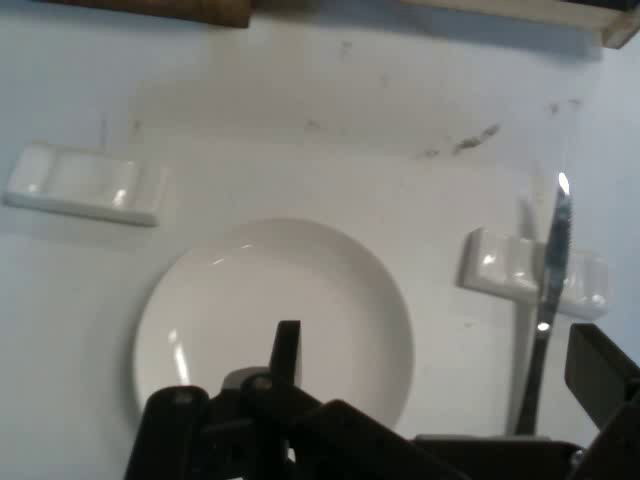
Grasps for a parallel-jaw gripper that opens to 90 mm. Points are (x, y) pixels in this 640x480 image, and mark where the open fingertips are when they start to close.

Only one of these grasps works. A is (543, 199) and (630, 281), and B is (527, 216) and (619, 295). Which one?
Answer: B

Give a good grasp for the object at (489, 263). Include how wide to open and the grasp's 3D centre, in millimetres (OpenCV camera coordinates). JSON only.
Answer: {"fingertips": [[516, 326], [614, 271]], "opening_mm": 90, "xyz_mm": [180, 43, 446]}

